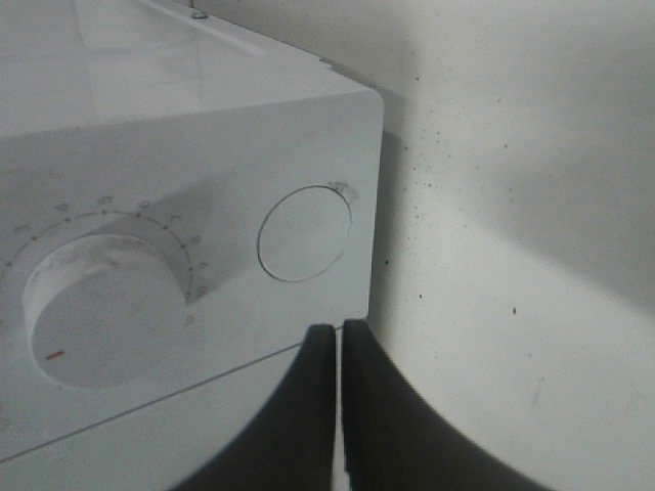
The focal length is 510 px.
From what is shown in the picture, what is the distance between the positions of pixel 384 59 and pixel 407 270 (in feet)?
0.267

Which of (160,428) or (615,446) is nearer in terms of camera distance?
(615,446)

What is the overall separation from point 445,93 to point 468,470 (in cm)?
12.8

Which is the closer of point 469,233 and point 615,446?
point 615,446

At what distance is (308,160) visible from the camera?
0.496 ft

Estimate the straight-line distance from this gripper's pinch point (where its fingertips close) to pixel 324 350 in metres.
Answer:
0.021

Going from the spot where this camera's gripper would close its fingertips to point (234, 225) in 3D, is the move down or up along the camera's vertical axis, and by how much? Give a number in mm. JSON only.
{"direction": "up", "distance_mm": 32}

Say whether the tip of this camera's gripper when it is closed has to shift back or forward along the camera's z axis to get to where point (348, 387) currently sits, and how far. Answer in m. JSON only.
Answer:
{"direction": "back", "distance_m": 0.032}

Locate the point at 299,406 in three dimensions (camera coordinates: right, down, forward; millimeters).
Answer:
(-5, 28, 81)

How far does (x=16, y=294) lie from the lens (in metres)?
0.126

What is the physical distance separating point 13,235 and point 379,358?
0.292 ft

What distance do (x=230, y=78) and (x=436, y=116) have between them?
0.069 metres

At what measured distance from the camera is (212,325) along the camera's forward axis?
161 millimetres

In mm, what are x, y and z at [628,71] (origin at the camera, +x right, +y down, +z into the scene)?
(67, -35, 116)

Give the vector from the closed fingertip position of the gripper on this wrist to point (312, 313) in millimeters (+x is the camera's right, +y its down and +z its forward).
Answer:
(-6, -1, 60)

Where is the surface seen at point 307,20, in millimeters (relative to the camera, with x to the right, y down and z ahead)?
(-10, -97, 244)

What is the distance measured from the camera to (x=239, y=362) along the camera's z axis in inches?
6.88

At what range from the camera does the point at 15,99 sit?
0.131 meters

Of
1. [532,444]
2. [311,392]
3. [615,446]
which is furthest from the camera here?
[532,444]

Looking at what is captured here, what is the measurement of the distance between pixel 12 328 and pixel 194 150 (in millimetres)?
64

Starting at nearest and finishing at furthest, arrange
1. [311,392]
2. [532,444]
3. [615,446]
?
[311,392] < [615,446] < [532,444]

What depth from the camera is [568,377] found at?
14.3 centimetres

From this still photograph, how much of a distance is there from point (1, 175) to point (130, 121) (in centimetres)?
3.0

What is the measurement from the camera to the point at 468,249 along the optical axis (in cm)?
17.0

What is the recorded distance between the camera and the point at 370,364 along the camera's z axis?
0.096 metres

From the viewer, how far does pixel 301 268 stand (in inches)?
6.60

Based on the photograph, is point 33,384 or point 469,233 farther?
point 469,233
